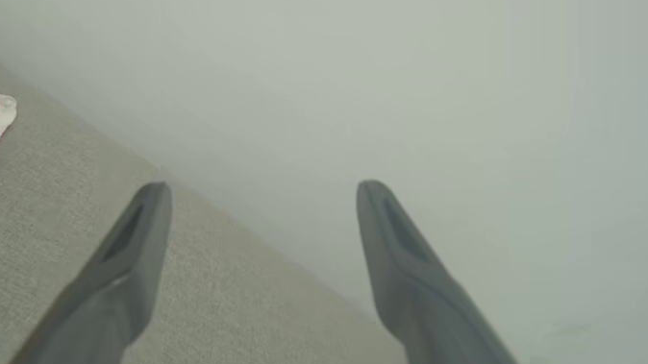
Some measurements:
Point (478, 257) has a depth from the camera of seventy-seven centimetres.
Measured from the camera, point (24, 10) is fifty-three centimetres away.
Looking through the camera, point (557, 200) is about seventy-three centimetres away.
